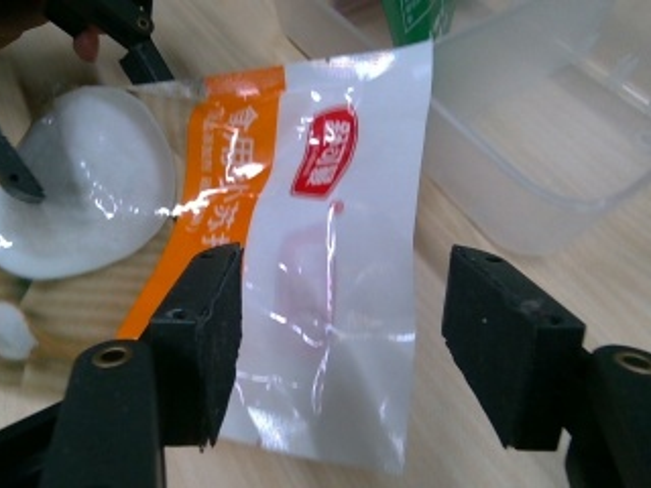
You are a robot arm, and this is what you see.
**Quick one: depth of point <556, 175> in millimeters?**
221 mm

**Point <37, 206> is how far from the camera in millimeters?**
180 mm

**Checking: how far is point <548, 234> from my camera right now in millimeters?**
174 mm

**What's the z-distance of point <167, 322> from the camera in millimeters?**
66 mm

**Find the real distance, not the image one, between point <556, 175> and point <37, 206>. Give it in millimeters.**
239 mm

**does the camera sit more than 500 mm from point <462, 104>
Yes or no?**
No

**Point <560, 226> and point <548, 234>: distance in millimeters?**
8 mm

**How far off is point <560, 226> from whoever took this picture in millimeters?**
166 mm

